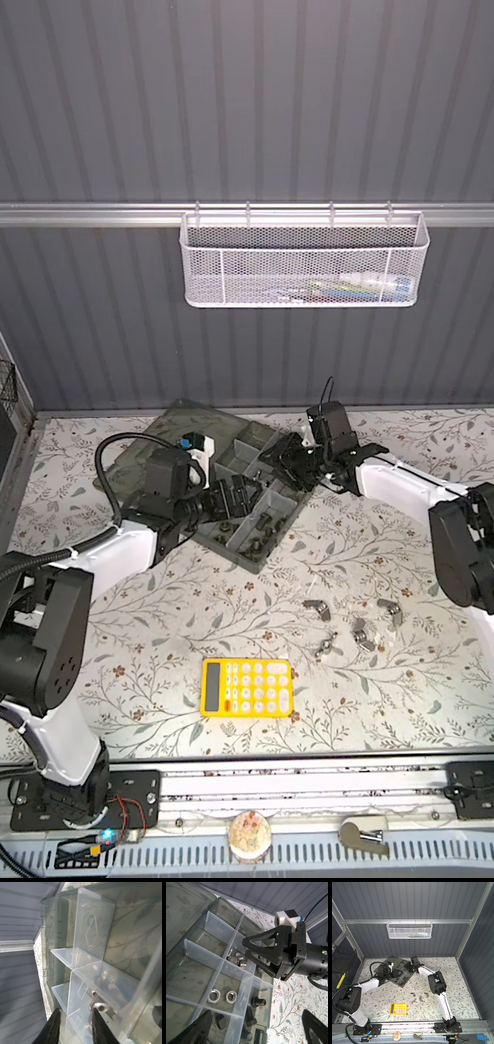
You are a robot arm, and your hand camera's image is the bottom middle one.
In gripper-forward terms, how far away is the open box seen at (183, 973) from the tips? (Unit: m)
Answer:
0.08 m along the approach axis.
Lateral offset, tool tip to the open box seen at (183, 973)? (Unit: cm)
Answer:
13 cm left.
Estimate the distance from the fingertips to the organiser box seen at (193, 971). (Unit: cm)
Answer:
15 cm, roughly.
